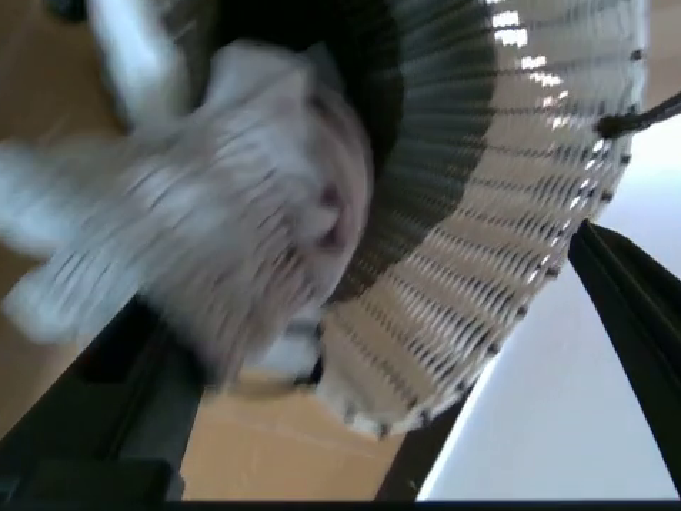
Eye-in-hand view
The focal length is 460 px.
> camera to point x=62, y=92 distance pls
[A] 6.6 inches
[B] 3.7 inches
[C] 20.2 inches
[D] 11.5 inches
C
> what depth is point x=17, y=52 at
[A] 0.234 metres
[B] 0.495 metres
B
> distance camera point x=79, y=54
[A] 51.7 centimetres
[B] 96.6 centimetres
A
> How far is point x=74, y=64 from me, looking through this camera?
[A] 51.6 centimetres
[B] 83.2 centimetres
A
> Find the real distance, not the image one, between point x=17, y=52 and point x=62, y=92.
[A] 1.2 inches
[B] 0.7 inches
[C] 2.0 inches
C
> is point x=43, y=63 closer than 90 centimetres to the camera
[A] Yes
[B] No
A
